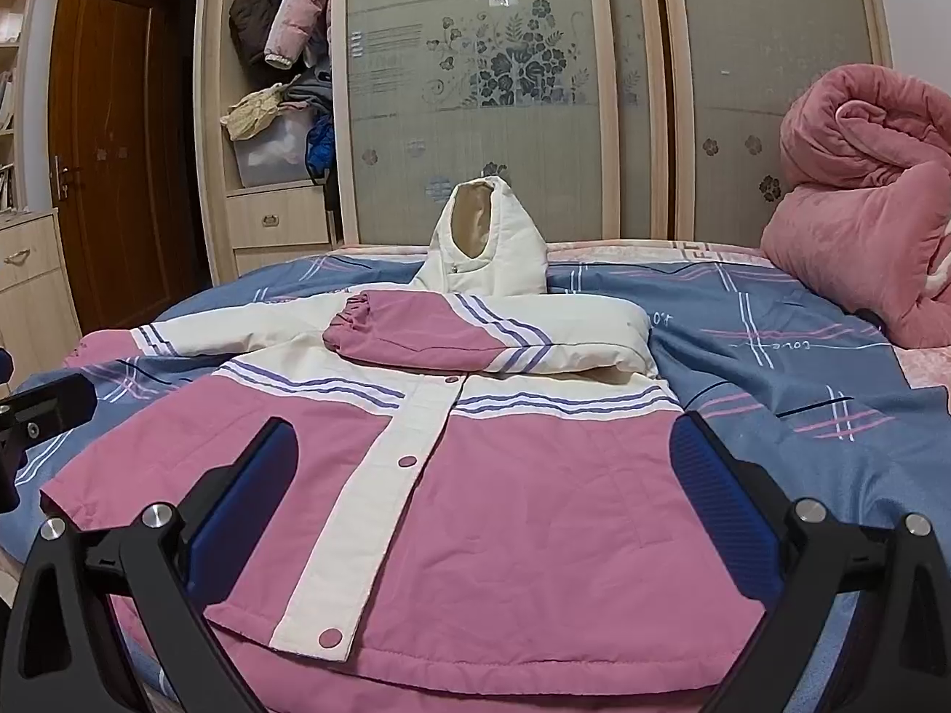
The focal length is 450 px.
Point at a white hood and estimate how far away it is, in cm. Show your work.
Pixel: (487, 248)
Edges: (433, 234), (541, 237)
Apparent size = √((541 - 433)² + (237 - 234)²) = 108 px
Real size ≈ 18.9 cm
Distance = focal length · real size / apparent size = 450 · 18.9 / 108 = 78.8 cm
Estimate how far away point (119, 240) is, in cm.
161.8
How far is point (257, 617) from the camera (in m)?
0.19
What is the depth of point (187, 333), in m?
0.54
